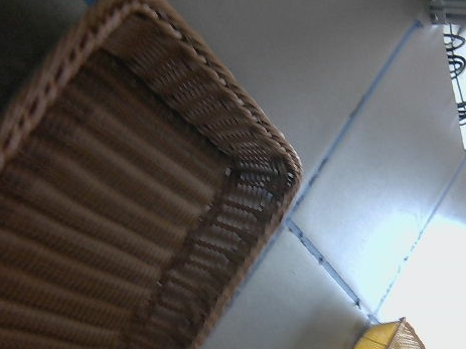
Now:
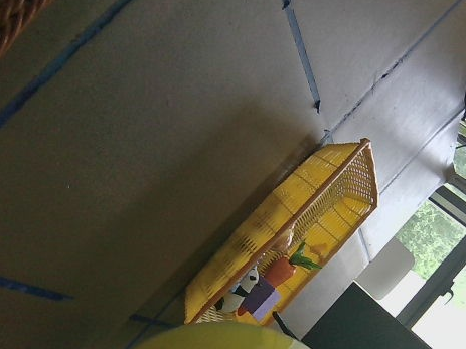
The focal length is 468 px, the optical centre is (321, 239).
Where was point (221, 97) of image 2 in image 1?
[287, 334]
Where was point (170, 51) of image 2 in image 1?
[249, 326]
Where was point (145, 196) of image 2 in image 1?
out of view
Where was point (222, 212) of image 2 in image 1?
out of view
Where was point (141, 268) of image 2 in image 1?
out of view
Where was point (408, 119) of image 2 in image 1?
[435, 273]
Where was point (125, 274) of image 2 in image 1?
out of view
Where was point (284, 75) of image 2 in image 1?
[328, 299]
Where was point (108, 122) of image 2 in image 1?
out of view
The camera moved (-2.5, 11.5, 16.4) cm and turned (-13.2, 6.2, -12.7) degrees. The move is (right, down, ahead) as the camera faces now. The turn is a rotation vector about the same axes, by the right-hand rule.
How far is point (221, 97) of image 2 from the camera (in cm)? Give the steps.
Match in image 1: (287, 334)
Lens distortion: small
Corrected for the turn = (287, 334) rotated by (13.2, -6.2, 12.7) degrees = (229, 211)
Disparity in y = 211 - 97 = 114 px
Pixels from centre = 211 - 239 = -28 px
Depth = (focal length * move down - pixels from centre * move ahead) / disparity = (468 * 11.5 - (-28) * 16.4) / 114 = (5382 - (-459.2)) / 114 = 5841.2 / 114 = 51.2 cm
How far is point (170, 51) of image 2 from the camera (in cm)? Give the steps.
Match in image 1: (249, 326)
Lens distortion: small
Corrected for the turn = (249, 326) rotated by (13.2, -6.2, 12.7) degrees = (192, 195)
Disparity in y = 195 - 51 = 144 px
Pixels from centre = 195 - 239 = -44 px
Depth = (focal length * move down - pixels from centre * move ahead) / disparity = (468 * 11.5 - (-44) * 16.4) / 144 = (5382 - (-721.6)) / 144 = 6103.6 / 144 = 42.4 cm
